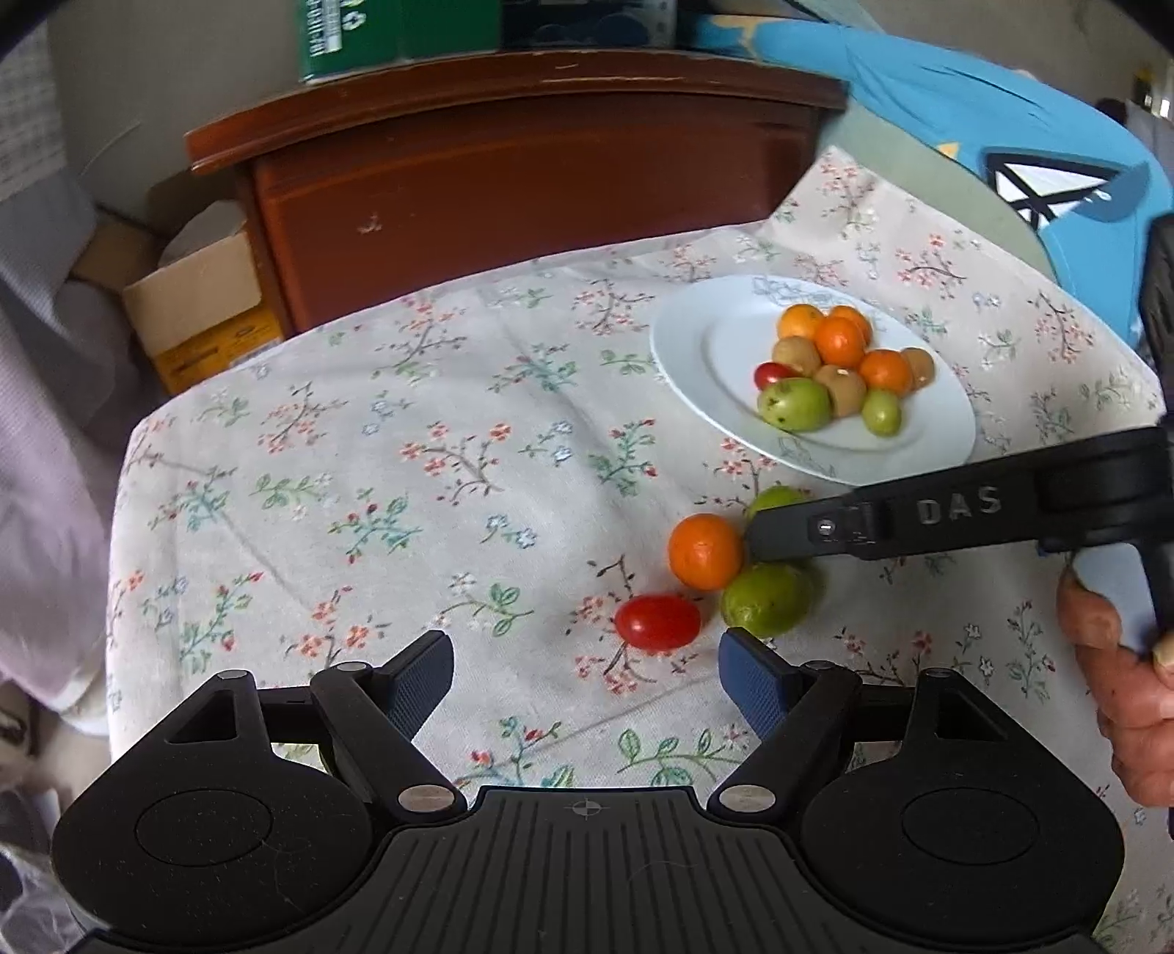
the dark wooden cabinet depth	31.4 cm
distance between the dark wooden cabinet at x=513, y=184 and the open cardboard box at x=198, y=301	28.3 cm
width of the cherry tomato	2.1 cm
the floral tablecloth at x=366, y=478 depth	25.0 cm
